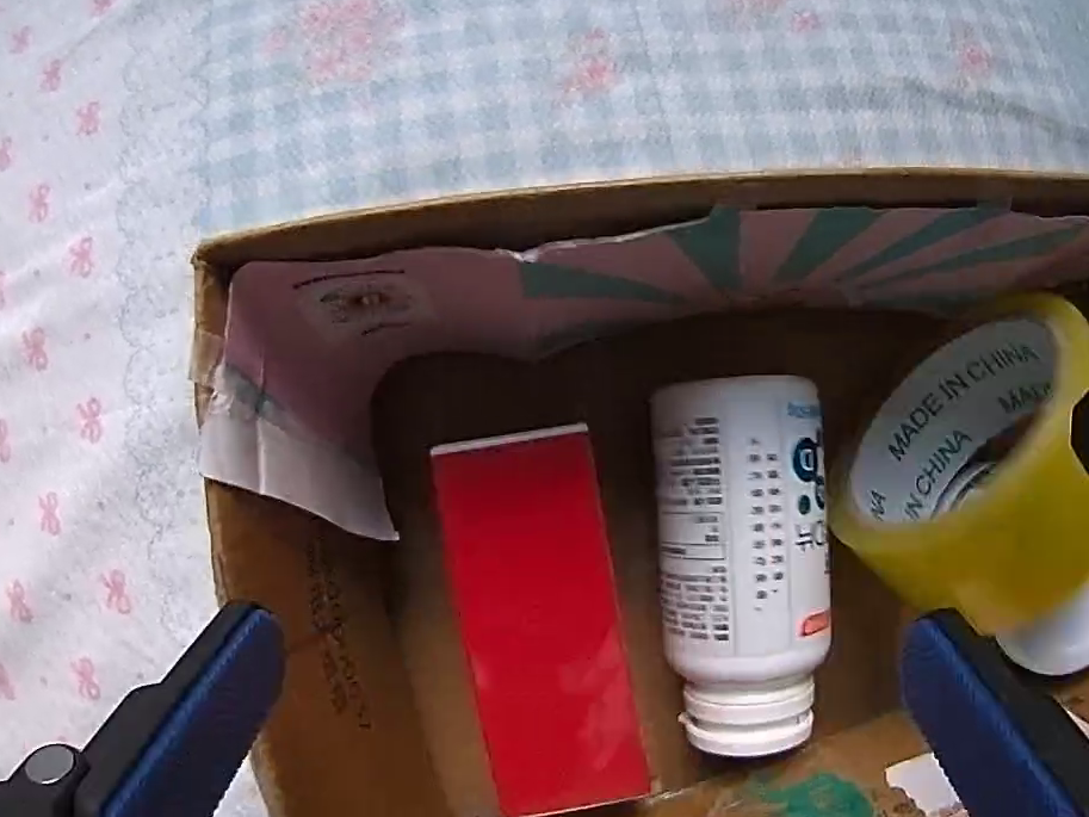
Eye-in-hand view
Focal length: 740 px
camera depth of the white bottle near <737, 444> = 18.9 centimetres
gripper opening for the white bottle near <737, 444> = 4.6 centimetres
